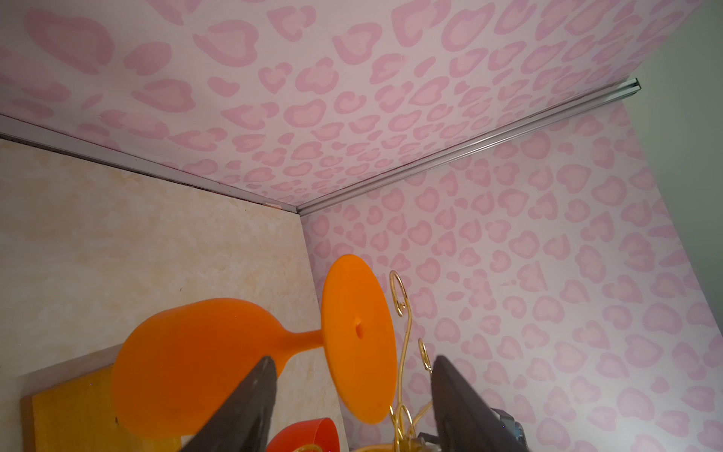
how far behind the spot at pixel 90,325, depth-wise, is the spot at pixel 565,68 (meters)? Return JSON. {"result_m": 0.241}
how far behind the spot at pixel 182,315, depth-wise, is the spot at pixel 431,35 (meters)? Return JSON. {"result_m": 0.186}
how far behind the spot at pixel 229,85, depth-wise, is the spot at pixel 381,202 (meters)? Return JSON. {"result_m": 0.487}
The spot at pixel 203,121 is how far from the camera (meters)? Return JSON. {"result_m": 0.376}
